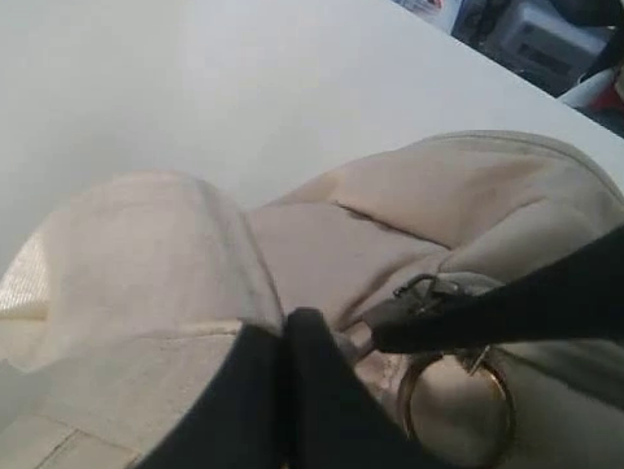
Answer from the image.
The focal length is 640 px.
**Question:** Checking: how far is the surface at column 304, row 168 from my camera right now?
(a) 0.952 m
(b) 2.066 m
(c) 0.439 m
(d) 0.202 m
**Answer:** c

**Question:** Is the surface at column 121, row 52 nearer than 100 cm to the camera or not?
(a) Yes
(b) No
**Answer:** a

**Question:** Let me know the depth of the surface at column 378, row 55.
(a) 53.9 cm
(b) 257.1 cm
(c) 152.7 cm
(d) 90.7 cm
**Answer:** a

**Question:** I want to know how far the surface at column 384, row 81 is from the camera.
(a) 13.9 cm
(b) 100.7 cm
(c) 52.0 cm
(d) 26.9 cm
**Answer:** c

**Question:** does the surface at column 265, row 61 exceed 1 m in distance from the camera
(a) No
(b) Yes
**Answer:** a

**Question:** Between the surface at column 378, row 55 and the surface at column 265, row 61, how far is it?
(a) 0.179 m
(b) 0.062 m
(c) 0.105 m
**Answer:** c

